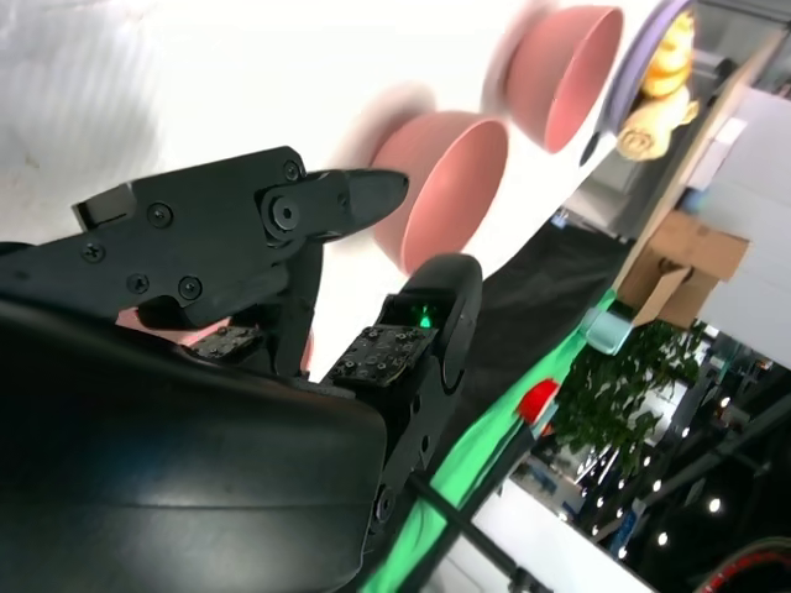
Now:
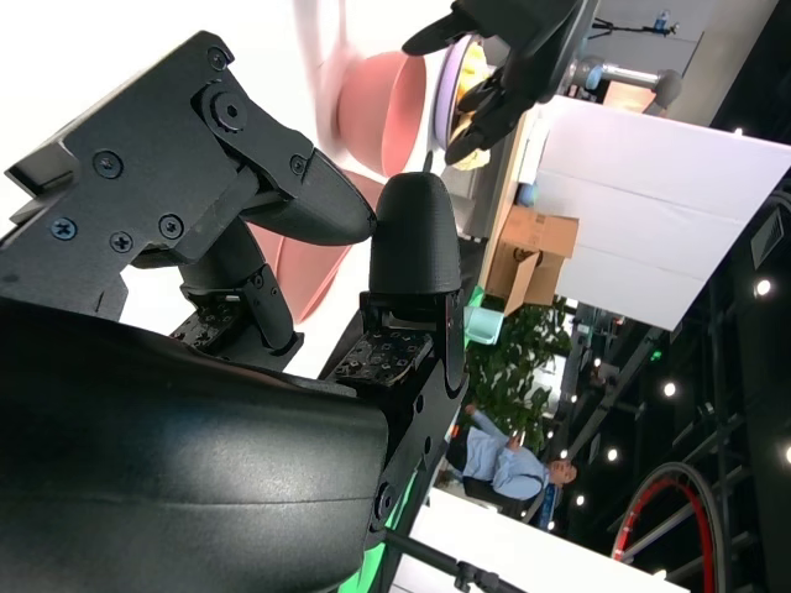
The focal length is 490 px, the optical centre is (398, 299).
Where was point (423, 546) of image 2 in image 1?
[483, 536]
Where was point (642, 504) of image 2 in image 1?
[735, 570]
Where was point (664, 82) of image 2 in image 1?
out of view
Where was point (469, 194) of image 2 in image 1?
[625, 188]
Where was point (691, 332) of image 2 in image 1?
out of view
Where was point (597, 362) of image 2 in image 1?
[724, 402]
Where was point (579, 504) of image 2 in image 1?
[659, 543]
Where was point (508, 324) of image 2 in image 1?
[632, 336]
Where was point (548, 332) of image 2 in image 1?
[674, 356]
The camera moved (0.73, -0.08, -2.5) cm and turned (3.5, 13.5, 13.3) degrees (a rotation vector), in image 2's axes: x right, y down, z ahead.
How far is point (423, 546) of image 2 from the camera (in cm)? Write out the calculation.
In image 1: (483, 536)
Lens distortion: small
Corrected for the turn = (483, 536) rotated by (-3.5, -13.5, -13.3) degrees = (424, 554)
Shift in y = 554 − 546 = 8 px, too small to triangulate
Estimated depth ≈ 89.4 cm
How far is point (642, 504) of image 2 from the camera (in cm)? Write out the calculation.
In image 1: (735, 570)
Lens distortion: small
Corrected for the turn = (735, 570) rotated by (-3.5, -13.5, -13.3) degrees = (642, 506)
Shift in y = 506 − 504 = 2 px, too small to triangulate
Estimated depth ≈ 460.2 cm
